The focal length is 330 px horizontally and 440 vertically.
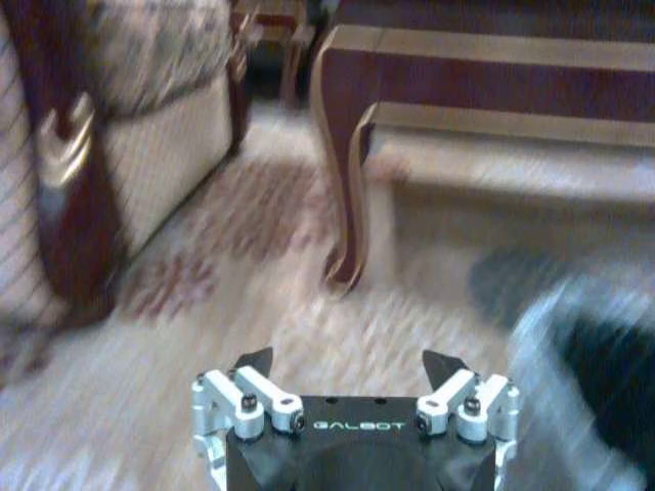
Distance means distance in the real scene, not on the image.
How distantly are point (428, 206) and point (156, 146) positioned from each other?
787mm

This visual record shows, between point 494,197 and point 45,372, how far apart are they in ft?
4.05

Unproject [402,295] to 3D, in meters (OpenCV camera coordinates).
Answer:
(0.158, 0.085, 0.747)

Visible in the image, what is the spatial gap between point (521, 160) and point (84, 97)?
151.4 cm

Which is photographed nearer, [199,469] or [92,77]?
[199,469]

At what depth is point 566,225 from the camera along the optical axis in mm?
1014

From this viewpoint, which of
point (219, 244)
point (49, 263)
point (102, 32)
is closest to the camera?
point (49, 263)

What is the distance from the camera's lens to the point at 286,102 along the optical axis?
6.001 feet

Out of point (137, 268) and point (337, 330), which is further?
point (137, 268)

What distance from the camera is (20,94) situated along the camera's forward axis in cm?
48.1

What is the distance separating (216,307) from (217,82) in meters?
0.64

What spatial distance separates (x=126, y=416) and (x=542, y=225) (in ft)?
3.66

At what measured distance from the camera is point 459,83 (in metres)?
0.56

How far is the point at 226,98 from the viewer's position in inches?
45.71

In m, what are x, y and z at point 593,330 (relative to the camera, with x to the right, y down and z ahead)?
(0.247, 0.062, 0.310)

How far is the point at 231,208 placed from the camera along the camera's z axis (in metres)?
1.00

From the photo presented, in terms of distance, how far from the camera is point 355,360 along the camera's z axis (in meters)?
0.61

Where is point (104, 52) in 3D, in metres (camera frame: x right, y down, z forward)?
(-0.413, -0.260, 0.593)

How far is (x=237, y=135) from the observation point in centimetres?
130.6

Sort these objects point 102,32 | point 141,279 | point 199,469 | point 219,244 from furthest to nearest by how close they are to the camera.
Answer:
point 219,244, point 141,279, point 102,32, point 199,469

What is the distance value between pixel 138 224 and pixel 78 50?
0.29 metres

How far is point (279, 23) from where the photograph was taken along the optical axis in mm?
1637

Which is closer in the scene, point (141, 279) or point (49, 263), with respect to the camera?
point (49, 263)
